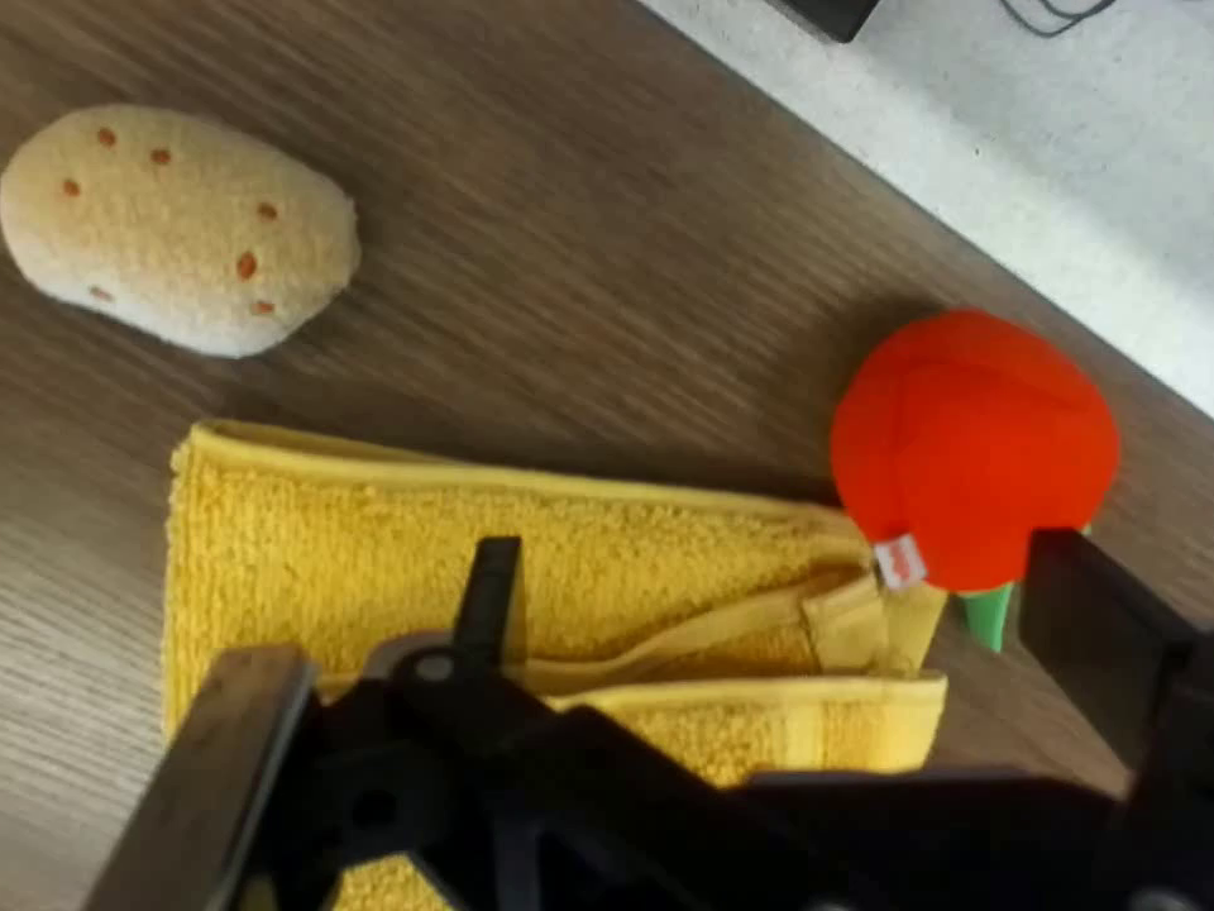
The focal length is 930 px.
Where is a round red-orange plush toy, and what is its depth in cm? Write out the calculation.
Position in the image: (976, 443)
Edges: (879, 576), (1049, 343)
Size in the image = √((1049 − 879)² + (576 − 343)²) = 288 px
Actual size ≈ 5.7 cm
Depth = focal length × actual size ÷ size in the image = 930 × 5.7 ÷ 288 = 18.4 cm
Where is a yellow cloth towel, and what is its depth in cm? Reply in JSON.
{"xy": [648, 552], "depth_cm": 20.6}
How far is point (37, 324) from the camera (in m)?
0.19
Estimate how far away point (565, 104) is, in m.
0.18
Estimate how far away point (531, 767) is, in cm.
9.0
